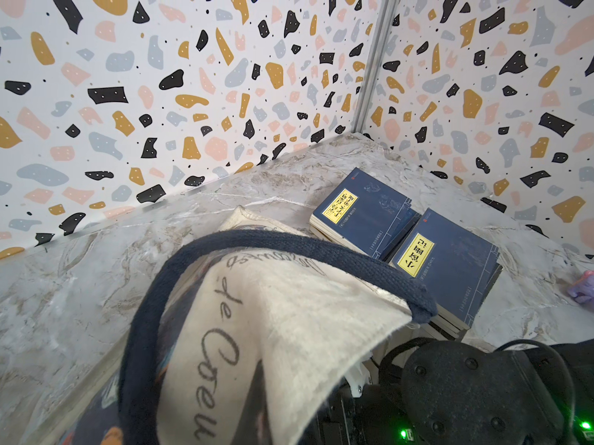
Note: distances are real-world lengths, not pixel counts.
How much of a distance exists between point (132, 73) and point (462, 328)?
616mm

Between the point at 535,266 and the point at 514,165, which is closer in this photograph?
the point at 535,266

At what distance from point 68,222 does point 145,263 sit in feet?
0.62

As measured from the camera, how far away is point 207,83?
492 millimetres

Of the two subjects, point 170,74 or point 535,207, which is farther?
point 535,207

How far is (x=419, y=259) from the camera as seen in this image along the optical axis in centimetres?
39.7

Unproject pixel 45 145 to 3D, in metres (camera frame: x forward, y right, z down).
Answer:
(0.372, -0.397, -0.114)

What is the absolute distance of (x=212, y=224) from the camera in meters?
0.49

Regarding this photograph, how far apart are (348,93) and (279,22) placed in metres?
0.32

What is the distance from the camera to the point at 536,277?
490 millimetres

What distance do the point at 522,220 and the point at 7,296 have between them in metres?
1.03

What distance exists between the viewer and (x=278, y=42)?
0.55 metres

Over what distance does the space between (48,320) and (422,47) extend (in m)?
0.92

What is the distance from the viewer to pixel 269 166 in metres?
0.66

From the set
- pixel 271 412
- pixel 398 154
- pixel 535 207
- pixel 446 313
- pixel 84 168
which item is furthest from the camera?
pixel 398 154

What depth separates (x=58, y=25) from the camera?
12.75 inches

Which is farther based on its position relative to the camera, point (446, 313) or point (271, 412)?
point (446, 313)

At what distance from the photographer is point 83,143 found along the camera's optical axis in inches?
15.89

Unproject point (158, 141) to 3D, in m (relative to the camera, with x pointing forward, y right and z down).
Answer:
(0.484, -0.277, -0.151)

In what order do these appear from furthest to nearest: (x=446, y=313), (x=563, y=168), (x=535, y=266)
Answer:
(x=563, y=168) → (x=535, y=266) → (x=446, y=313)

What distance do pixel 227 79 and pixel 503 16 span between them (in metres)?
0.57

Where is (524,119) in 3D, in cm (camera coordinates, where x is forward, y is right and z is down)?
(57.9, 48.5, -20.7)

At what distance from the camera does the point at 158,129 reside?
474mm
